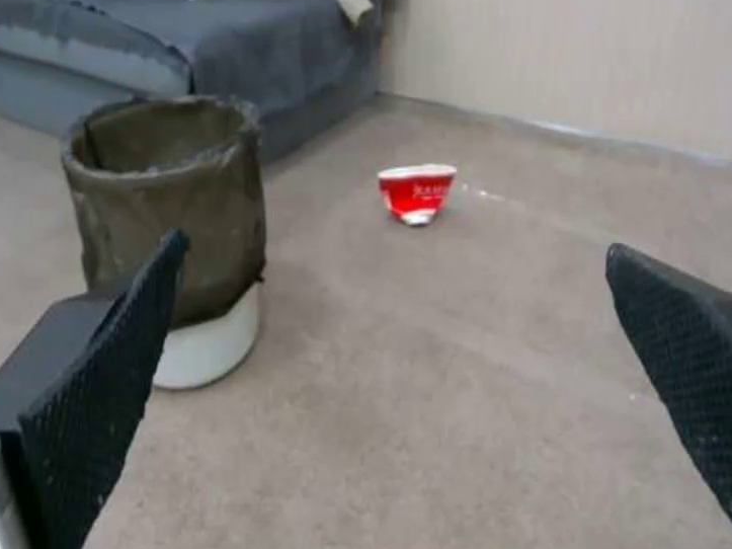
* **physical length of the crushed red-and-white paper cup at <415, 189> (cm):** 13.5
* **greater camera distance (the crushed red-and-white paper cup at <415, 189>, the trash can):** crushed red-and-white paper cup
